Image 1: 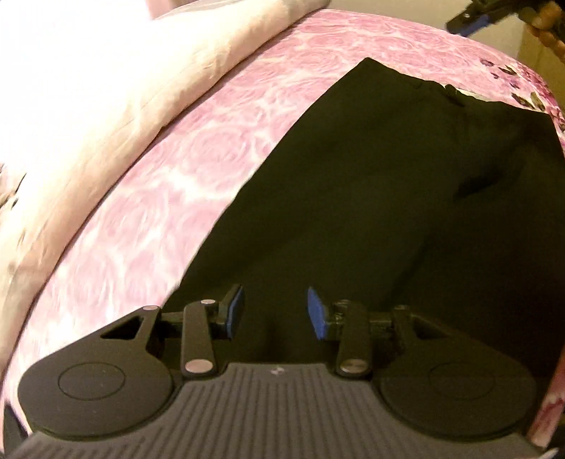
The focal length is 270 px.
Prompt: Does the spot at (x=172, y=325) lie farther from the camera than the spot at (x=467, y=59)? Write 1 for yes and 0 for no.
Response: 0

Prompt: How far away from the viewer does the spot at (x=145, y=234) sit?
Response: 34.0 centimeters, roughly.

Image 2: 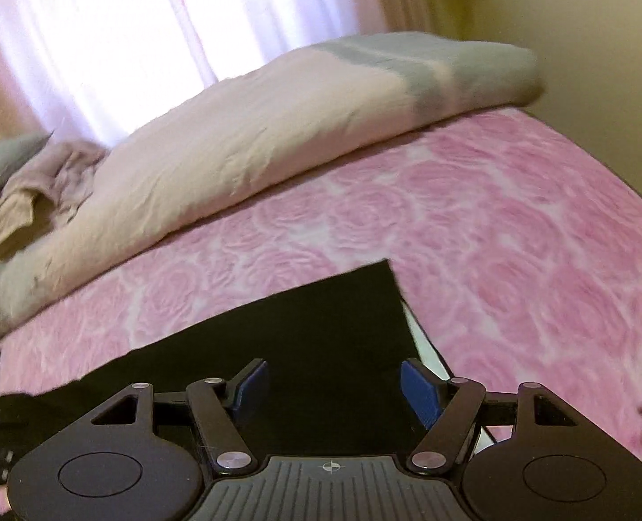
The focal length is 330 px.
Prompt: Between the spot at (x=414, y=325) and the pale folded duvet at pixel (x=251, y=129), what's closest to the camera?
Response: The spot at (x=414, y=325) sits closer.

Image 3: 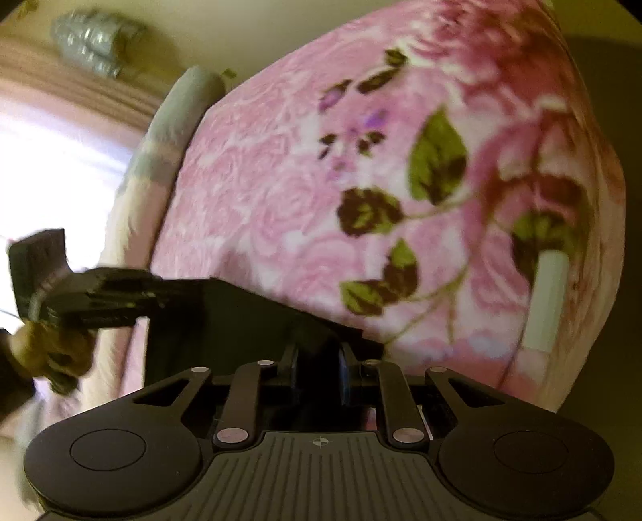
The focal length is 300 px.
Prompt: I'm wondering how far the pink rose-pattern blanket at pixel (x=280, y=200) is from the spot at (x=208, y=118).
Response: About 53.1 centimeters.

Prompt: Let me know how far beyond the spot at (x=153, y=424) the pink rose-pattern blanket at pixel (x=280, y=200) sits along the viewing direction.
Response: Looks like 24.1 centimeters.

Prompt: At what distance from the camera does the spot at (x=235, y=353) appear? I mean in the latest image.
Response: Roughly 20.2 centimeters from the viewpoint.

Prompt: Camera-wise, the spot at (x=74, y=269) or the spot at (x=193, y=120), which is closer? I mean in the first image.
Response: It's the spot at (x=74, y=269).

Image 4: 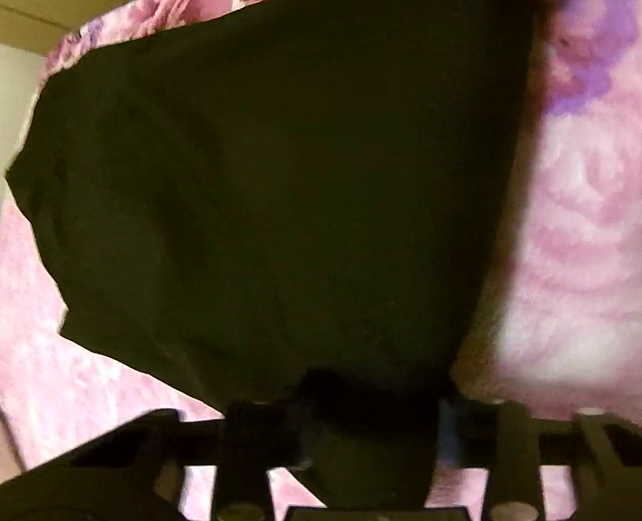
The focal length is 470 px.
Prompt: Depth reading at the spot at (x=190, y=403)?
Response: Around 26.0 centimeters.

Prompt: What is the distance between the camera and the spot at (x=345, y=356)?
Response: Somewhere near 17.1 centimeters.

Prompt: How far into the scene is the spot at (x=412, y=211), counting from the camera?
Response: Around 15.5 centimeters.

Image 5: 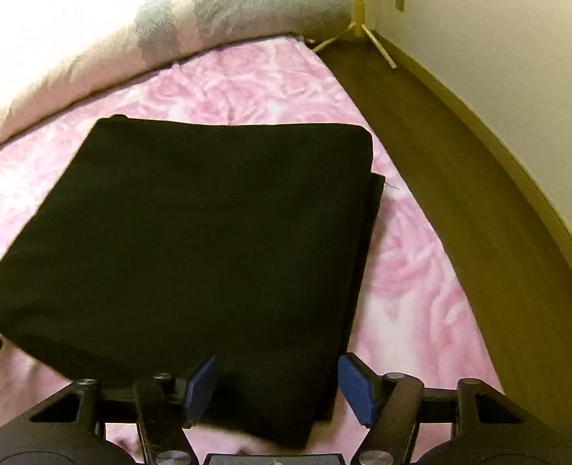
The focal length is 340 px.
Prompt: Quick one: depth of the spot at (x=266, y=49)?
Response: Its depth is about 54.1 centimeters.

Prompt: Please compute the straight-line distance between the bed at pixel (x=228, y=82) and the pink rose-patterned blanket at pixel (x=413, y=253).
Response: I get 36.3 centimeters.

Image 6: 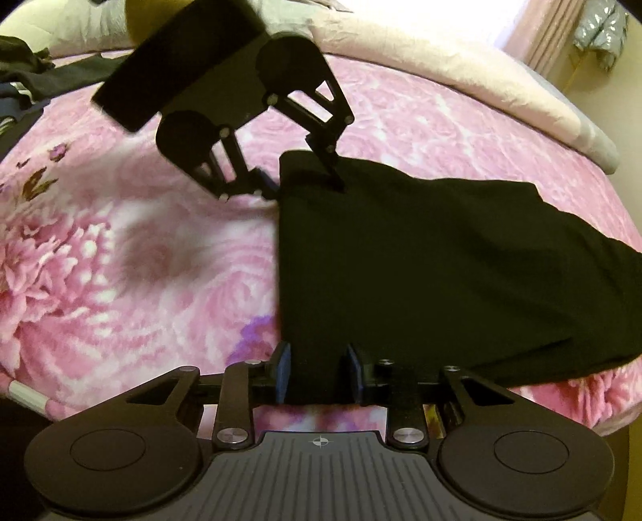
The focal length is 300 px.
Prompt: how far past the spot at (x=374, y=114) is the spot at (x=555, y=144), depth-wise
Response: by 23.9 centimeters

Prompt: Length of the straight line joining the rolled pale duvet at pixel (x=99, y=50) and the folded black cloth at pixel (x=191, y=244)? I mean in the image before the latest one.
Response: I get 48.5 centimeters.

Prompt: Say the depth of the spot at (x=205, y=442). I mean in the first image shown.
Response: Its depth is about 3.7 centimeters.

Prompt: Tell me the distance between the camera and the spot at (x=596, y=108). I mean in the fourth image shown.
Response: The camera is 12.6 centimeters from the spot at (x=596, y=108).

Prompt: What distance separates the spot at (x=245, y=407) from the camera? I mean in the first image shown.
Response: I'd estimate 4.8 centimeters.

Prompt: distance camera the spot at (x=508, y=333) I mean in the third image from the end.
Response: Its depth is about 14.2 centimeters.

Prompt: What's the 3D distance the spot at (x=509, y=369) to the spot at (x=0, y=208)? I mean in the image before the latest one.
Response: That's roughly 119.0 centimeters.

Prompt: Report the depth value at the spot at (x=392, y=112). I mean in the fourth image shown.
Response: Maybe 16.7 centimeters.

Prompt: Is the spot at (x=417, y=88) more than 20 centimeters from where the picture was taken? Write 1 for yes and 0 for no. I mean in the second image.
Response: 1

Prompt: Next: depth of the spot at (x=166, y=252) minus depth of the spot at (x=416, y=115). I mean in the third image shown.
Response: 36.1 centimeters more distance.

